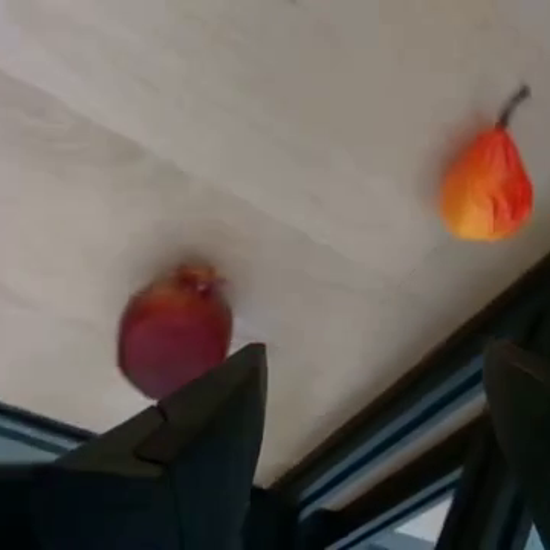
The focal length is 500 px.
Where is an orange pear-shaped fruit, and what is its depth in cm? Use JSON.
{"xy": [486, 182], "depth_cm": 15.0}
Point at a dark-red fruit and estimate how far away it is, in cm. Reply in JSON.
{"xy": [174, 332], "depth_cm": 17.7}
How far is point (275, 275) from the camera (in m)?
0.200
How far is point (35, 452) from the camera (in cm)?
28.0
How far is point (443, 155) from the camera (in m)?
0.164
